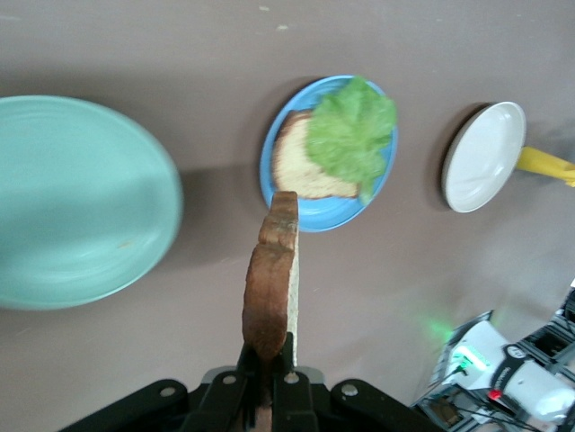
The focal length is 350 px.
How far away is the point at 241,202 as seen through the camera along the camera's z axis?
421mm

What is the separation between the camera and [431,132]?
0.535m

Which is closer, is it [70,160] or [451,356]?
[70,160]

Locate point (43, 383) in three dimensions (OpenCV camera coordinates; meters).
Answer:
(-0.280, 0.186, 0.392)

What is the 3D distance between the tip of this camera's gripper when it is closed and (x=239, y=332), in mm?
373

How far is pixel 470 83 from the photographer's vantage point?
20.88 inches

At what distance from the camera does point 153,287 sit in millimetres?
409

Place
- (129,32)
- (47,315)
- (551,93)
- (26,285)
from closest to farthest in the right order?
(129,32) → (26,285) → (47,315) → (551,93)

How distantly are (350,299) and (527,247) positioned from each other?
623mm

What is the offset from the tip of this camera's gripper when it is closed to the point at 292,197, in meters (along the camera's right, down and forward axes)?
(0.011, -0.074, 0.020)

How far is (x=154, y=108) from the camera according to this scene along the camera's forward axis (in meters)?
0.328

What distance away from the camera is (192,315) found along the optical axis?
45.7 cm

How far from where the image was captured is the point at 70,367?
0.400 m

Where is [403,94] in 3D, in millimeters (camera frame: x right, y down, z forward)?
(156, -171, 475)

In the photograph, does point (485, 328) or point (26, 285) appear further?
point (485, 328)

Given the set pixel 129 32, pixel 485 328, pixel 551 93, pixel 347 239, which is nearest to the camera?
pixel 129 32

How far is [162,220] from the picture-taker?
36.3 cm

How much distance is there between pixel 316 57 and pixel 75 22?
23.3cm

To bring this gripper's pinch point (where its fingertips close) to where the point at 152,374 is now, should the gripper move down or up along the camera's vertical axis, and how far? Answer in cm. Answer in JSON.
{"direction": "down", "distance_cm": 14.6}

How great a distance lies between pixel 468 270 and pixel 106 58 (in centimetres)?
81.0

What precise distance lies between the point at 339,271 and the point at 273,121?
10.99 inches

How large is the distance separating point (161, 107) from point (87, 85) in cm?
6.2

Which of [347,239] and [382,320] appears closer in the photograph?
[347,239]

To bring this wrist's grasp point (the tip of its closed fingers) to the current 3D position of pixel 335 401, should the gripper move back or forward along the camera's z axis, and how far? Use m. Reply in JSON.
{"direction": "back", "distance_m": 0.058}

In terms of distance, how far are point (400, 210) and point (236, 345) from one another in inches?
13.33

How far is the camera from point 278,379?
117 millimetres

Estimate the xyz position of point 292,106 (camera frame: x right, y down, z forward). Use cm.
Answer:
(0.2, -12.5, 38.4)
